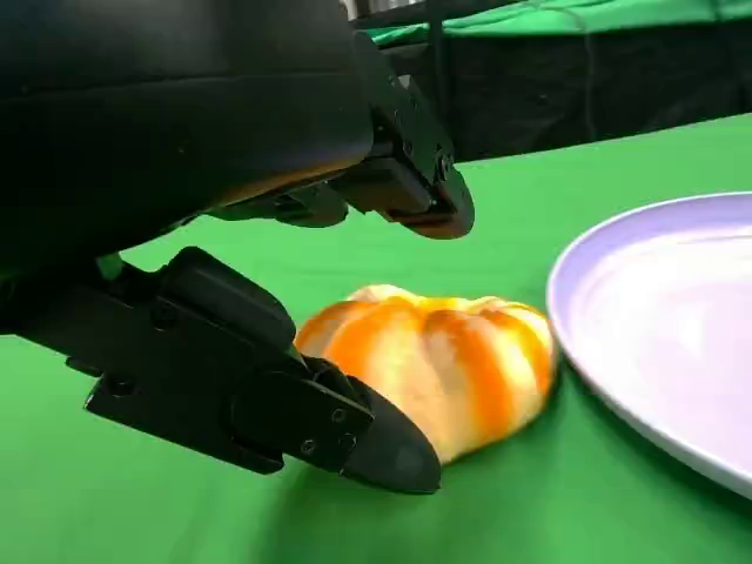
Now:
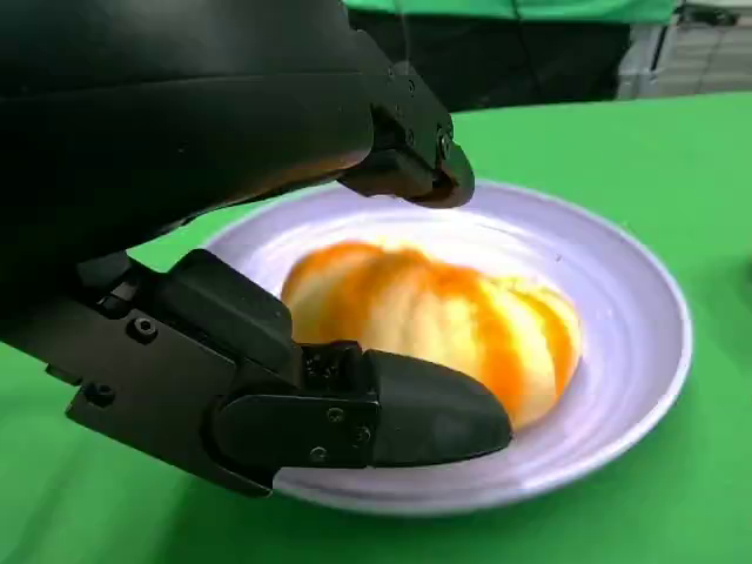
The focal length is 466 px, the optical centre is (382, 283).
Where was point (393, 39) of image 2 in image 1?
[574, 60]
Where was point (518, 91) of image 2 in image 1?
[716, 96]
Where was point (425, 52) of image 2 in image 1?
[609, 68]
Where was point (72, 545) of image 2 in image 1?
[558, 539]
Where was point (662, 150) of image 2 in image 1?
out of view
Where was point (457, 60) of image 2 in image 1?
[644, 72]
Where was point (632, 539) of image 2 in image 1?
out of view
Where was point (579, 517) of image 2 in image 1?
out of view
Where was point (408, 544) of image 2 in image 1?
out of view
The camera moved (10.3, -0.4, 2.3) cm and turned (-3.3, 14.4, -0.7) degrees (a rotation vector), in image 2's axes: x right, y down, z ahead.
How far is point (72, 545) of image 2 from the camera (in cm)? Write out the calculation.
Match in image 1: (558, 539)
Lens distortion: small
With the camera's turn undone = (558, 539) rotated by (3.3, -14.4, 0.7) degrees = (428, 493)
Shift in x = 428 − 72 = 356 px
Pixels from centre = 428 − 382 = 46 px
Depth = (focal length × move right − pixels from centre × move ahead) / shift = (466 × 10.3 − 46 × 2.3) / 356 = (4799.8 − 105.8) / 356 = 4694 / 356 = 13.2 cm
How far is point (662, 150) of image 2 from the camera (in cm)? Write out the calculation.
Match in image 1: out of view, so can't triangulate
Estimated depth ≈ 34.5 cm
